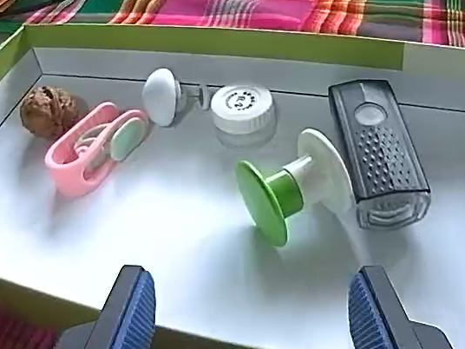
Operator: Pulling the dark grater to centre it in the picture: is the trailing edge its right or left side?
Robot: right
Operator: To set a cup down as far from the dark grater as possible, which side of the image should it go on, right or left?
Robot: left
